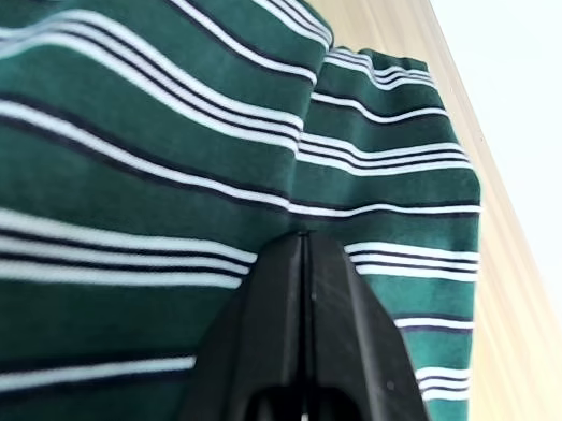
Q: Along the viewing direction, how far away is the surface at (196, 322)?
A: 0.076 metres
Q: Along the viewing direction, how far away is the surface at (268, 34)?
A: 0.106 metres
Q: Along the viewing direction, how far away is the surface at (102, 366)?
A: 0.064 metres
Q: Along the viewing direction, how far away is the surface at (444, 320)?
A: 0.110 metres
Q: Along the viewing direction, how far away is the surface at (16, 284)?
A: 0.059 metres
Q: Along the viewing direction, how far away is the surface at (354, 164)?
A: 0.118 metres
